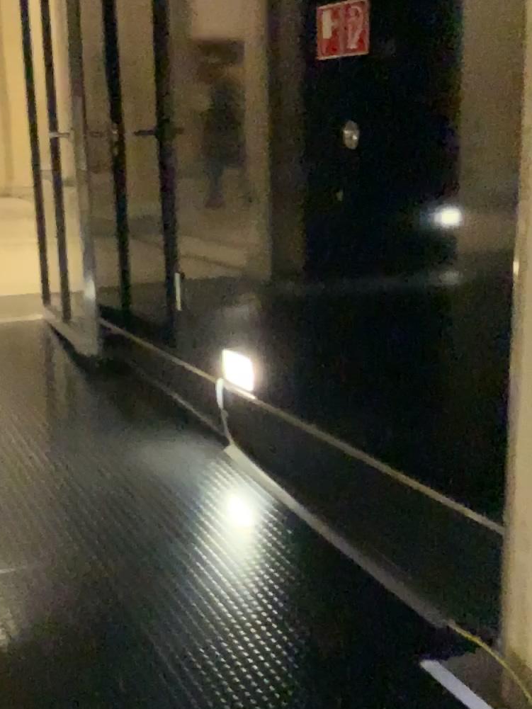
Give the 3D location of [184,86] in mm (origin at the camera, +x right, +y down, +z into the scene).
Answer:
(-334, -1094, 4707)

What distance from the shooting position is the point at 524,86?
262cm

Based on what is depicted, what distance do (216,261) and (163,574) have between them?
5.63 ft

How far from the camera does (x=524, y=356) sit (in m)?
2.71

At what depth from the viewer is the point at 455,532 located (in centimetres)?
313

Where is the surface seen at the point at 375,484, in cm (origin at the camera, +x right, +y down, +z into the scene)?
(34, 40, 348)

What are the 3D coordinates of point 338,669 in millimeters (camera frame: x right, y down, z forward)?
(185, 801, 2848)

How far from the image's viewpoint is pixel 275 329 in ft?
13.7

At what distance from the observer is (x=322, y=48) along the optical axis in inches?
139

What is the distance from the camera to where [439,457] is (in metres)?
3.24

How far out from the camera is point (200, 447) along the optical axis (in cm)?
450

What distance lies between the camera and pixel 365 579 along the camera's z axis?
3362 mm

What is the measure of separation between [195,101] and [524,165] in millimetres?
2318

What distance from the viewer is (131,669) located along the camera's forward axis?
2.83 meters
